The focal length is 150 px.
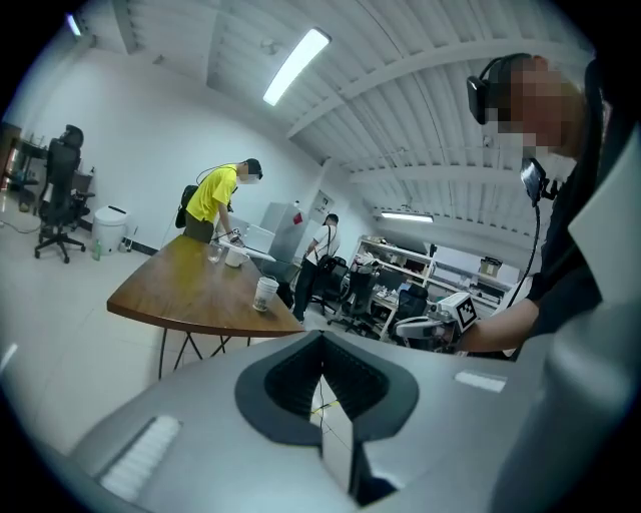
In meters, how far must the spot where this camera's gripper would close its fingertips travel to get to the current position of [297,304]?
2.085

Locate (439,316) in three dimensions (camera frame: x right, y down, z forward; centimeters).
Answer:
(26.8, 14.0, 27.3)

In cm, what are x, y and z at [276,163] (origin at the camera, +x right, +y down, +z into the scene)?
(-74.1, -157.7, 236.2)

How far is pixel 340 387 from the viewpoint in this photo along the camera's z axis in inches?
3.04

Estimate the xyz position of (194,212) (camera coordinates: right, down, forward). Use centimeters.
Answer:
(-122.6, -40.5, 121.5)

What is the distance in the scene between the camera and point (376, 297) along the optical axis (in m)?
2.304

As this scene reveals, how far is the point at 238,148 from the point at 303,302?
8.404ft

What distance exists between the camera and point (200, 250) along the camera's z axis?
0.819 metres

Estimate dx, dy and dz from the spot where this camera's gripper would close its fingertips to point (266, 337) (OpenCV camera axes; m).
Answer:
(-0.173, 0.209, 0.317)

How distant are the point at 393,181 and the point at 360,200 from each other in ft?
3.972

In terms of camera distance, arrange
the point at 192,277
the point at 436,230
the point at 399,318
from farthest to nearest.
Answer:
1. the point at 436,230
2. the point at 399,318
3. the point at 192,277

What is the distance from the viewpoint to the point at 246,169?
136.3cm

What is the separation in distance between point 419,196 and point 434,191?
40.3 cm

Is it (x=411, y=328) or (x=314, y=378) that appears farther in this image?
(x=411, y=328)

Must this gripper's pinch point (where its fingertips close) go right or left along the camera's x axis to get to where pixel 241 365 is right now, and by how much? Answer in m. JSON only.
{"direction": "left", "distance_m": 0.045}

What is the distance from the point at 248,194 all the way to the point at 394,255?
3559 millimetres

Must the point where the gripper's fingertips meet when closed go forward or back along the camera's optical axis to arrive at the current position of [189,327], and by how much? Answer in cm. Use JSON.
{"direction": "forward", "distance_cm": 17.2}

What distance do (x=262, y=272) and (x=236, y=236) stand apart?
837mm

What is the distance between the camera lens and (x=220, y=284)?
0.565 meters

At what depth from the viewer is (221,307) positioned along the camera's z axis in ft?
1.379

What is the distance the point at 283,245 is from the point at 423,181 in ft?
8.775

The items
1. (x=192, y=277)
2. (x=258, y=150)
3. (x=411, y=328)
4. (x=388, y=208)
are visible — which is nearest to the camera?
(x=411, y=328)

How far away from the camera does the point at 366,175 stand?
2.796 m

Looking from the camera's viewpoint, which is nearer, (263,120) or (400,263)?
(263,120)

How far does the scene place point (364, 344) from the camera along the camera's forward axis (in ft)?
0.269

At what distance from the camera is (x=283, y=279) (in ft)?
7.888

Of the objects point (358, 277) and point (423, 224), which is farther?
point (423, 224)
